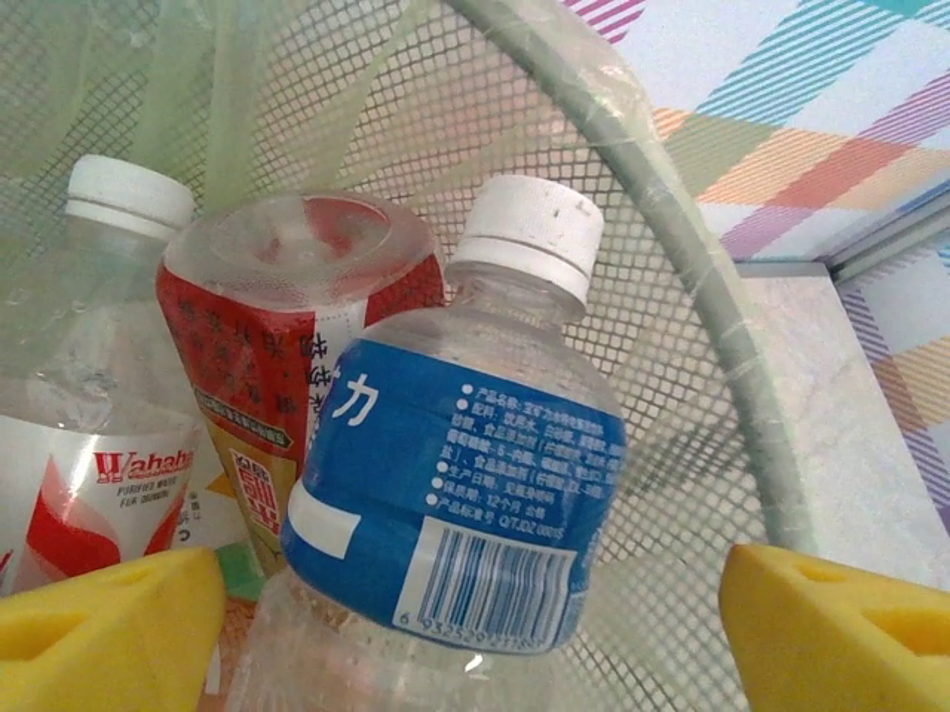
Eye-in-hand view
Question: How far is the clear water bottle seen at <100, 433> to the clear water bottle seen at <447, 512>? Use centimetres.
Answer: Around 10.6 cm.

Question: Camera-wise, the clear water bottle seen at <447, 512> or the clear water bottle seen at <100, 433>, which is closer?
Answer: The clear water bottle seen at <447, 512>.

